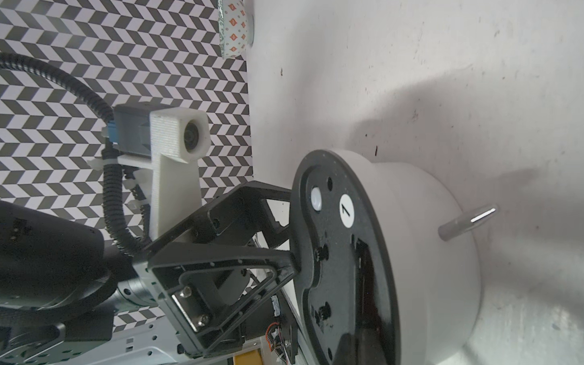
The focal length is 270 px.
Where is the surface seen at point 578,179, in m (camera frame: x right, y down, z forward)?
(0.086, -0.001, 0.067)

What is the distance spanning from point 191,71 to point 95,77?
0.567 ft

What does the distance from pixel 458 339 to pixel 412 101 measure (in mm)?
106

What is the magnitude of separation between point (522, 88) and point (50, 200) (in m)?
0.791

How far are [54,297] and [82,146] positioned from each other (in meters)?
0.507

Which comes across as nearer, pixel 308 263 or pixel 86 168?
pixel 308 263

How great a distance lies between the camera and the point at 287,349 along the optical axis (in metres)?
0.407

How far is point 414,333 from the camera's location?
0.257ft

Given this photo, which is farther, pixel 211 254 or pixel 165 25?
pixel 165 25

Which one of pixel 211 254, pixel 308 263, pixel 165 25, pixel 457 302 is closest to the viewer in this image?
pixel 457 302

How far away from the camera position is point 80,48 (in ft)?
1.985

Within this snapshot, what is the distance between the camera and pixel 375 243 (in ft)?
0.273

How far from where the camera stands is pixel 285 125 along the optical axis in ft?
1.167

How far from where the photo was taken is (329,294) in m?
0.121

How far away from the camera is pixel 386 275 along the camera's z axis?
0.079m

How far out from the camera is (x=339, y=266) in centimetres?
11.1

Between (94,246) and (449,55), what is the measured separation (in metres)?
0.265

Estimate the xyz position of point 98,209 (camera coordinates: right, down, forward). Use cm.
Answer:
(-40.7, 5.6, 66.7)

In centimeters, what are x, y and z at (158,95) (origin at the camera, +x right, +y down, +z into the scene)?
(-28.1, -17.5, 65.9)

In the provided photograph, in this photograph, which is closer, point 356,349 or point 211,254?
point 356,349

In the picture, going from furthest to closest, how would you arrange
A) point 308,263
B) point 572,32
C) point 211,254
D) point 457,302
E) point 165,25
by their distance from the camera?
point 165,25
point 211,254
point 308,263
point 457,302
point 572,32

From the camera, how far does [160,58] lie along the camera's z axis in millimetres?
642

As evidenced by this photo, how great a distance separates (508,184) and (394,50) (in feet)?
0.308
